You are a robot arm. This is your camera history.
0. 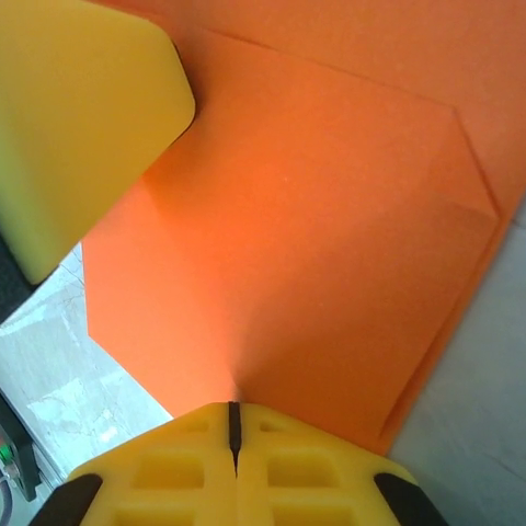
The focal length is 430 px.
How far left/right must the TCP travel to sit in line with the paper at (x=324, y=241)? Estimate: 0.013 m to the right.
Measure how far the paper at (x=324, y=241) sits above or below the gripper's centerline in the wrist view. 0.047 m up in the tool frame.
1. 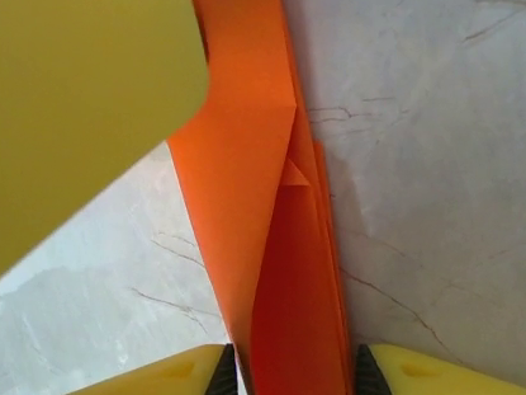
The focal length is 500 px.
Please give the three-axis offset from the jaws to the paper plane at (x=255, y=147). 0.008 m to the left, 0.036 m up and 0.021 m forward in the gripper frame.
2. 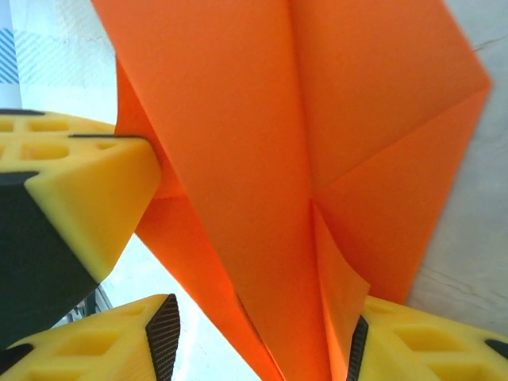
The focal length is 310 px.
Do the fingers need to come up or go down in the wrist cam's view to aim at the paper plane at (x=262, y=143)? Up, in the image.
